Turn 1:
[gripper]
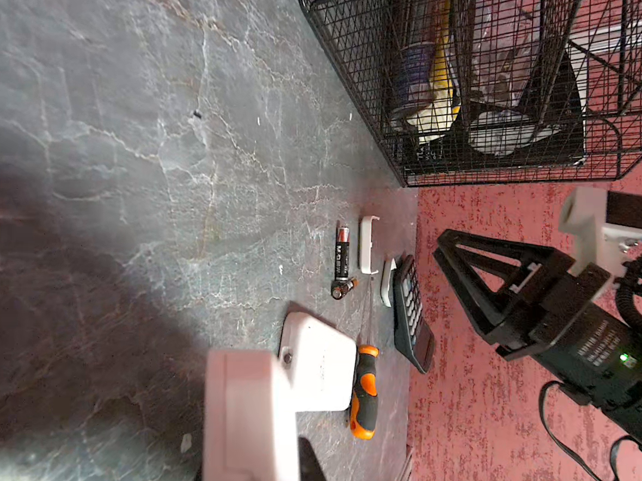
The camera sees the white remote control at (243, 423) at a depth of 6.1 centimeters.
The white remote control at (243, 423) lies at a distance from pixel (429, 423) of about 80.0 centimeters.
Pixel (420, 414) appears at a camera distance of 77.3 centimeters.
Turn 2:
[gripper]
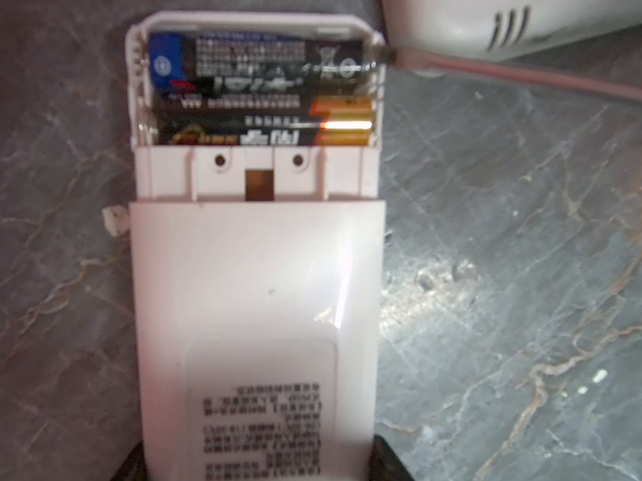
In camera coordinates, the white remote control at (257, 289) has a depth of 7.4 centimeters.
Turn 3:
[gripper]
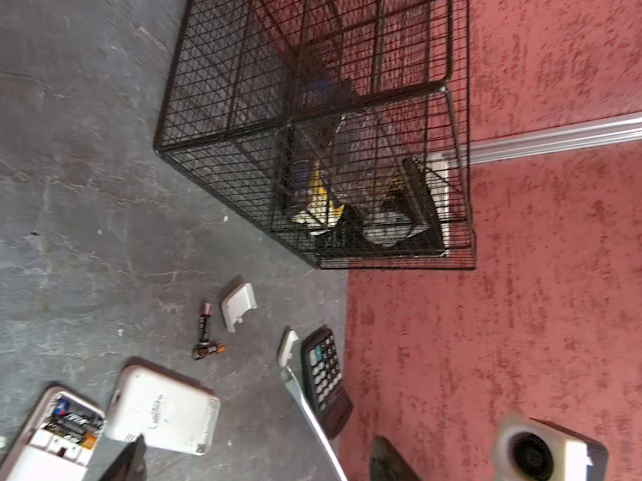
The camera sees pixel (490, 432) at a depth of 71.8 centimeters.
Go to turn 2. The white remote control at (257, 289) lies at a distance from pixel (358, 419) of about 3.6 centimeters.
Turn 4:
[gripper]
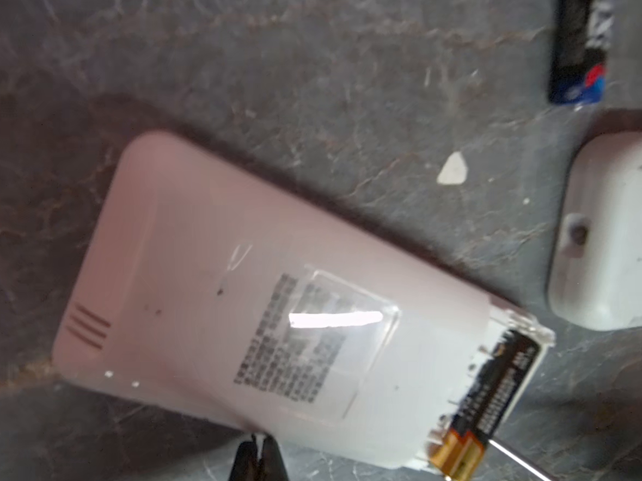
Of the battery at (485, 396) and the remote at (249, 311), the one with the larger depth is the battery.
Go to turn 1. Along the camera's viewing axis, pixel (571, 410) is 69.9 centimeters out.
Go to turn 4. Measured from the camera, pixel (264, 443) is 8.6 centimeters away.
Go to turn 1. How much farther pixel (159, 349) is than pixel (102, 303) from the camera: 2.3 centimeters.
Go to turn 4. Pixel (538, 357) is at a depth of 11.6 centimeters.
